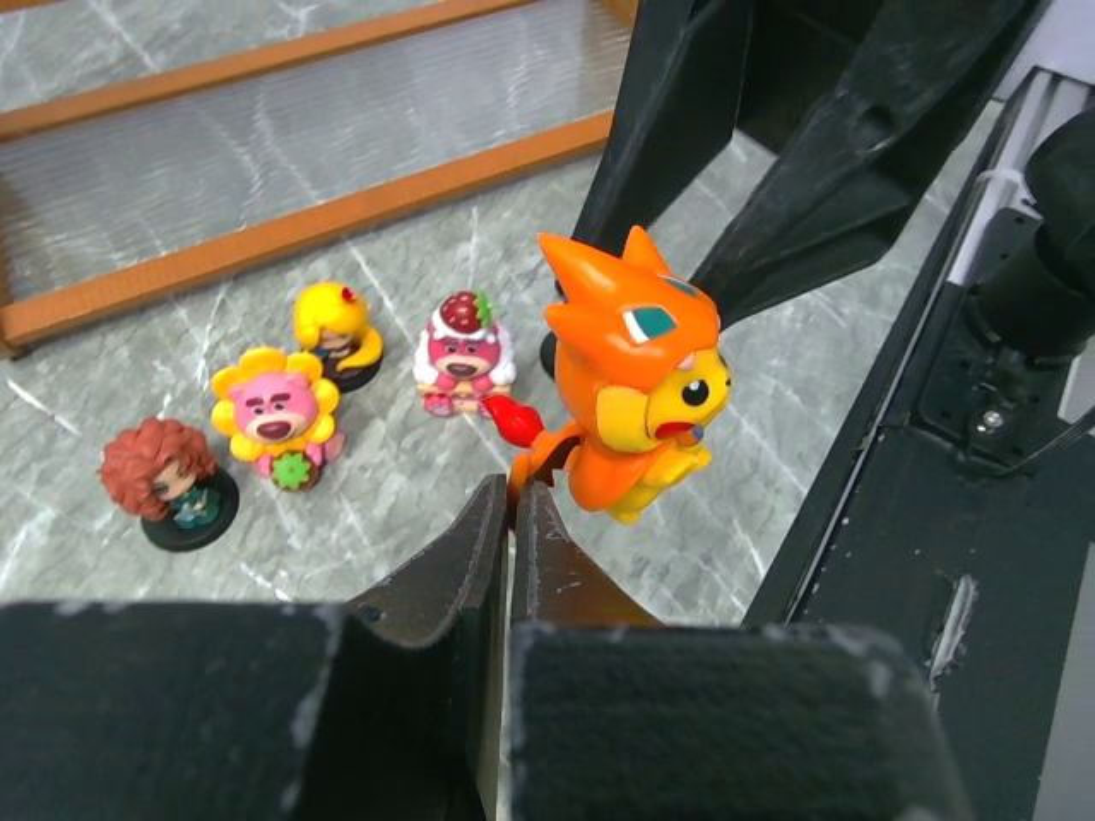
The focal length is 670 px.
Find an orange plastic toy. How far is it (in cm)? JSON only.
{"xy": [640, 366], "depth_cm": 12.9}
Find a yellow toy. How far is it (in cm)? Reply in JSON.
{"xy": [332, 329], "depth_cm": 32.2}
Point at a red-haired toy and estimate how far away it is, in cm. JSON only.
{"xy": [161, 474], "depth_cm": 29.0}
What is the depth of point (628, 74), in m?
0.162
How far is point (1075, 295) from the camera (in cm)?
34.2
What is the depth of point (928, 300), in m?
0.418
